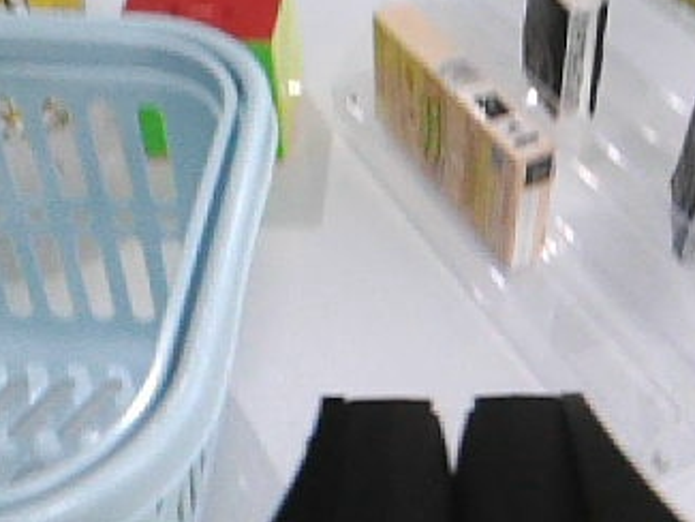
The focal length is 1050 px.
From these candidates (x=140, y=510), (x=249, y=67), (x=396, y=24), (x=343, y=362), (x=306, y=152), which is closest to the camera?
(x=140, y=510)

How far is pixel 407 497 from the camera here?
0.096 meters

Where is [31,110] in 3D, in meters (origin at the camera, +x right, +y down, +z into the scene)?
(-0.125, -0.060, 0.428)

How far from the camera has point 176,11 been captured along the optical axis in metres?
0.591

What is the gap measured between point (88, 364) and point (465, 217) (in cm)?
21.0

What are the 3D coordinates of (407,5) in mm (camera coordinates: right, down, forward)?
(34, -147, 599)

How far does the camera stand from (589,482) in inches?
3.75

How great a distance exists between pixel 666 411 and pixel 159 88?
279 mm

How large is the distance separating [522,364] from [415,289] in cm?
7.3

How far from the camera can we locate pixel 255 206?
0.353m

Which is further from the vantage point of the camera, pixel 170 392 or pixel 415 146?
pixel 415 146

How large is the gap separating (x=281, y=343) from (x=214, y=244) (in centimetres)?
21.5

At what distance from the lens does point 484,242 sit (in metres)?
0.578

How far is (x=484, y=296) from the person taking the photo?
1.817 feet

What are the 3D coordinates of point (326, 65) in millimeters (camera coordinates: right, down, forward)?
(-14, -131, 699)

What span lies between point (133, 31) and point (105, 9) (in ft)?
1.203

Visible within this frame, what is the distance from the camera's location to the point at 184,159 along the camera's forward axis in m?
0.435

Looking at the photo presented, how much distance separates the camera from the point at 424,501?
0.314ft

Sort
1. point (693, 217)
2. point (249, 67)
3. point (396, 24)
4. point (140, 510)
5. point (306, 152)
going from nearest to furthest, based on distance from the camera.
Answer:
point (140, 510) → point (249, 67) → point (693, 217) → point (396, 24) → point (306, 152)

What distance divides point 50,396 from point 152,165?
0.432 ft

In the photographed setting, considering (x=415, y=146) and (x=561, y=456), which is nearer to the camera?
(x=561, y=456)

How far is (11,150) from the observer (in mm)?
463
